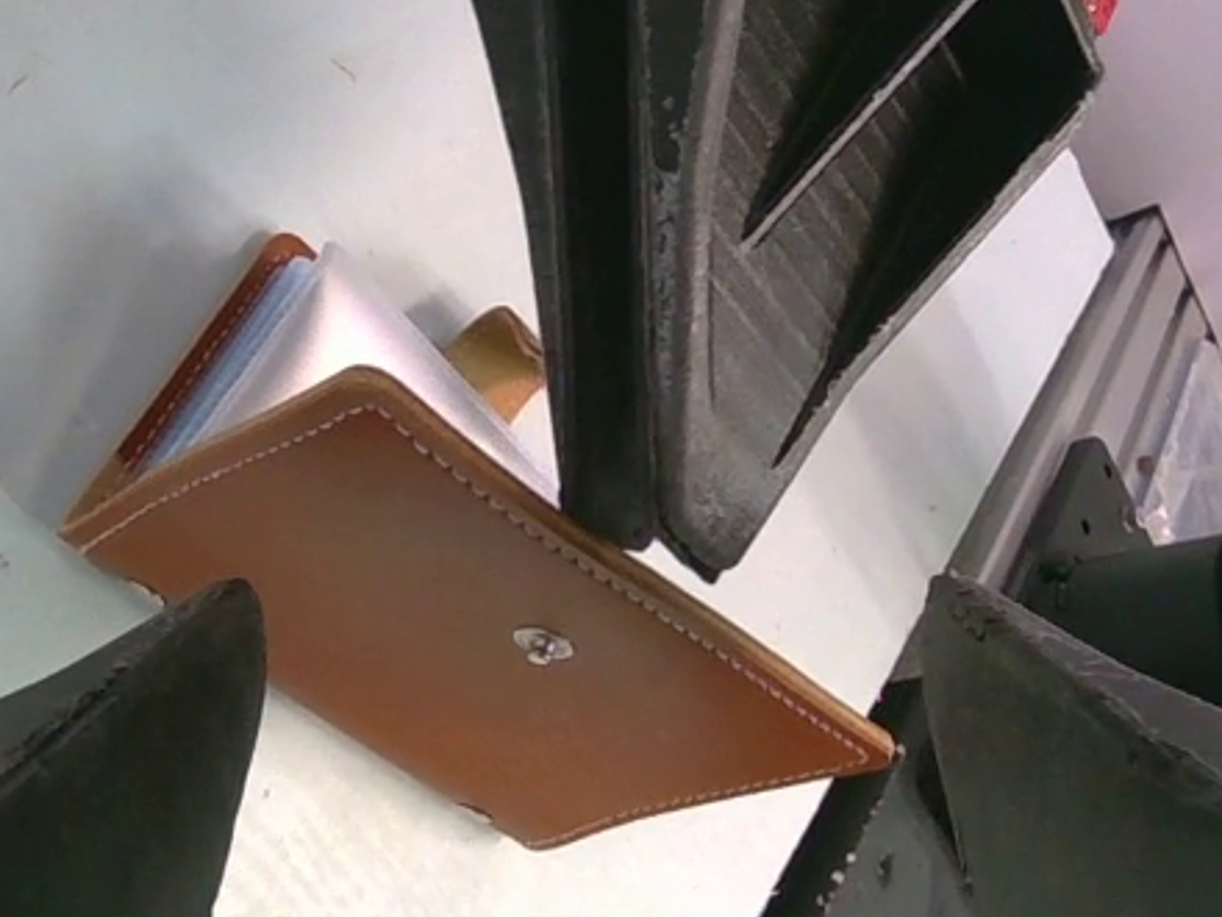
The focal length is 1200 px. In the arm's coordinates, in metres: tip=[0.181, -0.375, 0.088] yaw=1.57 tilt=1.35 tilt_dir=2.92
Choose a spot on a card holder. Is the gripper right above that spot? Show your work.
Card holder: at (495, 651)
Where the gripper would land: (470, 636)
Error right in the image ≈ 0.008 m
Error up in the image ≈ 0.000 m
Image right, in the arm's axes = (cos(yaw), sin(yaw)) = (cos(1.57), sin(1.57)) = (0.001, 1.000)
Image up, in the arm's axes = (-sin(yaw), cos(yaw)) = (-1.000, 0.001)
Move = error right * image right + error up * image up = 0.008 * (0.001, 1.000) + 0.000 * (-1.000, 0.001) = (0.000, 0.008) m
Target = tip + move = (0.181, -0.375) + (0.000, 0.008) = (0.181, -0.367) m
Length of the move = sqrt(0.000^2 + 0.008^2) = 0.008 m
Lined up (within 0.02 m)? 0.008 < 0.02, so yes
